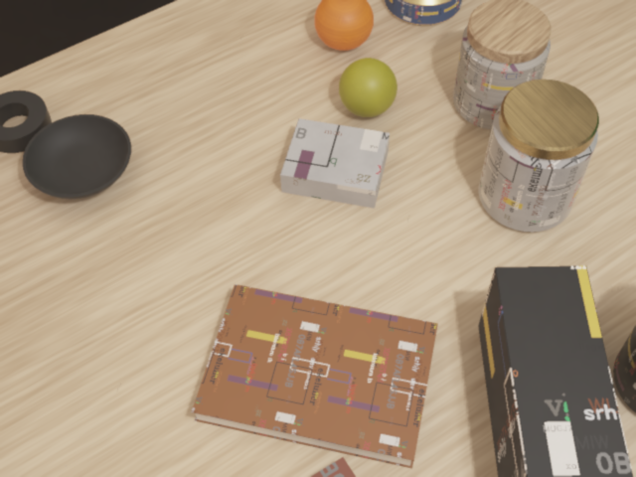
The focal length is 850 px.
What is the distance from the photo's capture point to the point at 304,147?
78.4 centimetres

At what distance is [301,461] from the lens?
2.111ft

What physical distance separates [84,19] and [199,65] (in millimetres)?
1188

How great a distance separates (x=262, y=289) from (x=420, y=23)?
1.210 ft

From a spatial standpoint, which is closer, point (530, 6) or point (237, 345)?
point (237, 345)

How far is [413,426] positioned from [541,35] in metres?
0.36

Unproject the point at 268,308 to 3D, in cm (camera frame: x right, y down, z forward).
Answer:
(-4.0, 5.7, 69.9)

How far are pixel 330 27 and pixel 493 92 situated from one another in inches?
7.21

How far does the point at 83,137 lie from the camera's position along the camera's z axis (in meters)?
0.82

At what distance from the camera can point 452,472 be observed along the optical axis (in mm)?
637

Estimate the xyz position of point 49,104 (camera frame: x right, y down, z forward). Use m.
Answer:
(-0.270, -0.134, 0.857)

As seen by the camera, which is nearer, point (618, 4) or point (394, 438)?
point (394, 438)

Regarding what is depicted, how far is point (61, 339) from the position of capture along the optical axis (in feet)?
2.32

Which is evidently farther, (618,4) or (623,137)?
(618,4)

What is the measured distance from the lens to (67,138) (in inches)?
32.22

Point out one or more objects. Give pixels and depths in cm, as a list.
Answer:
- jar (538,154): 67.4 cm
- box (335,163): 77.2 cm
- book (319,375): 66.5 cm

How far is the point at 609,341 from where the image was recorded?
697 millimetres

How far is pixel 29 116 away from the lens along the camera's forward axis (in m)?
0.82
